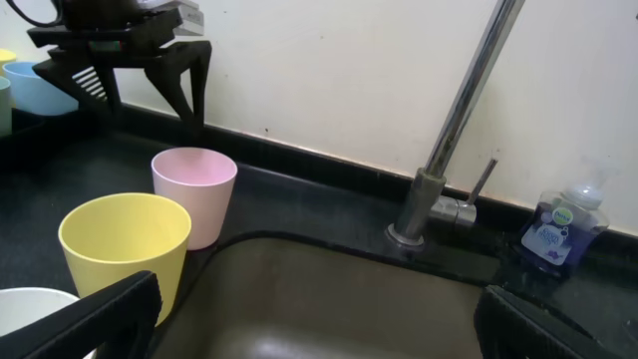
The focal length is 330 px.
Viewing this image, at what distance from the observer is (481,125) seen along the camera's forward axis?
0.455 meters

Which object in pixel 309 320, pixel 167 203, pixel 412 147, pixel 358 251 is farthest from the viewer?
pixel 412 147

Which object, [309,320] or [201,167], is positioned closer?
[309,320]

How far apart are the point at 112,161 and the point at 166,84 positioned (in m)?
0.243

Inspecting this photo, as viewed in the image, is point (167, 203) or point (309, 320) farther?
point (309, 320)

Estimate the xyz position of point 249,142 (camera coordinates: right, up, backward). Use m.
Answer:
(-0.099, 0.060, -0.479)

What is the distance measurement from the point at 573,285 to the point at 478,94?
293 mm

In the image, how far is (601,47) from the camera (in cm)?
40.4

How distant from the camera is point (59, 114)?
0.423 m

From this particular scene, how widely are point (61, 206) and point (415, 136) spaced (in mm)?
436

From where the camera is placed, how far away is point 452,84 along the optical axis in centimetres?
43.5

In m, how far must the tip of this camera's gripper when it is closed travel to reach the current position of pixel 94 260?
0.165

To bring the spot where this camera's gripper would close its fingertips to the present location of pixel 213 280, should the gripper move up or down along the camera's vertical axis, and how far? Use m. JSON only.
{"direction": "down", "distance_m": 0.060}

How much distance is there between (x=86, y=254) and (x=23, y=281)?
0.071m

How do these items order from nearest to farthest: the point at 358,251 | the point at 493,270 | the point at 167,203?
the point at 167,203 → the point at 358,251 → the point at 493,270

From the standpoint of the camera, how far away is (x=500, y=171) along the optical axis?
1.577 ft

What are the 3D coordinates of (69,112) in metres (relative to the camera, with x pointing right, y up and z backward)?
(-0.329, 0.094, -0.429)

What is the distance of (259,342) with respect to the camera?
0.258 metres

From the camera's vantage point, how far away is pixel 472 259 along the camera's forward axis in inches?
16.61

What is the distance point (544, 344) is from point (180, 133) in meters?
0.494

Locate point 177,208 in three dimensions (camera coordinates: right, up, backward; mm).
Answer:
(-110, -21, -257)

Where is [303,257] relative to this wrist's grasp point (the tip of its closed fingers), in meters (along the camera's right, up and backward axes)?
(-0.015, -0.051, -0.255)

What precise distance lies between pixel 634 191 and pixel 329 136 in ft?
1.498

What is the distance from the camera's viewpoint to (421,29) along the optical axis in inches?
16.14

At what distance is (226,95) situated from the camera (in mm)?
466

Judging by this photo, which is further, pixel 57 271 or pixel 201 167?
pixel 201 167

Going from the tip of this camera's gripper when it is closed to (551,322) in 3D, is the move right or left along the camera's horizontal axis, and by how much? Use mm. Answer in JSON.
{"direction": "right", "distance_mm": 51}
